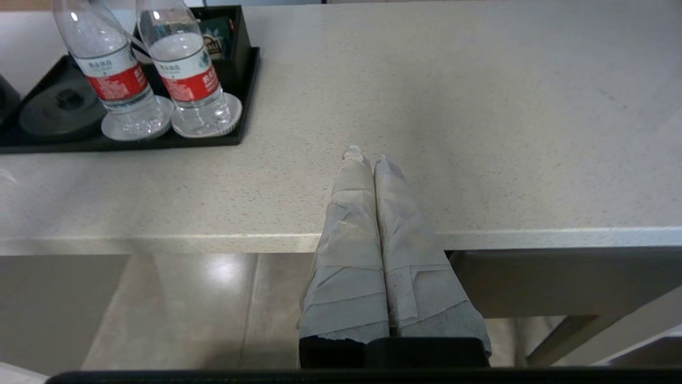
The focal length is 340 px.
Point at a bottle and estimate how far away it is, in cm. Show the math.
Position in the image: (169, 30)
Opposite edges: (160, 75), (208, 57)
Span in pixels = √((208 − 160)² + (75 − 57)²) = 51 px
True span ≈ 6.1 cm
Distance from the camera = focal length × true span ÷ span in pixels = 340 × 6.1 ÷ 51 = 40.7 cm
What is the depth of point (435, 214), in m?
0.40
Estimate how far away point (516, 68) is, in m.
0.60
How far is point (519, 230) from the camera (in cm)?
37.7
